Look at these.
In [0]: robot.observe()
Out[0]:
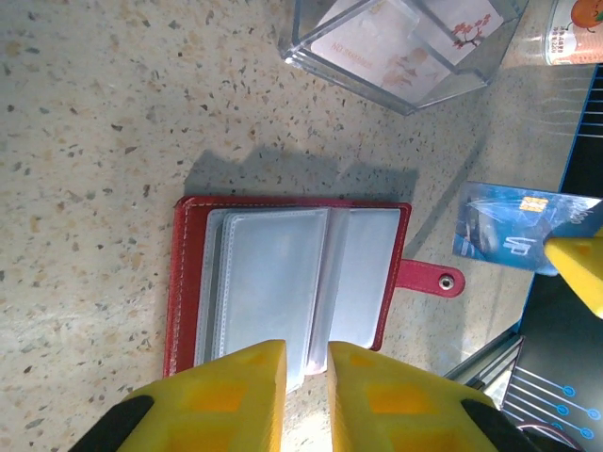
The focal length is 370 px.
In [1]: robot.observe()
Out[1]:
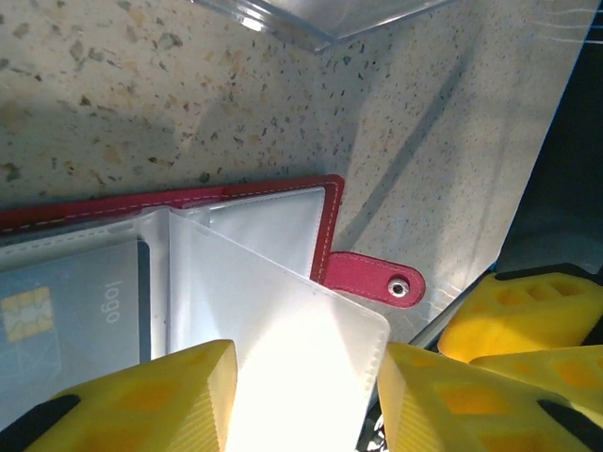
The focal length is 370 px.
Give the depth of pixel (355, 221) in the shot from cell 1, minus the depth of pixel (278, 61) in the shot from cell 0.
3.9 cm
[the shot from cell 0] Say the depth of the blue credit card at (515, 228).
about 17.4 cm
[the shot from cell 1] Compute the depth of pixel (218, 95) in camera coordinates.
about 10.1 cm
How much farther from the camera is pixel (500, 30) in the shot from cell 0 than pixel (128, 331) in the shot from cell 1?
7.3 cm
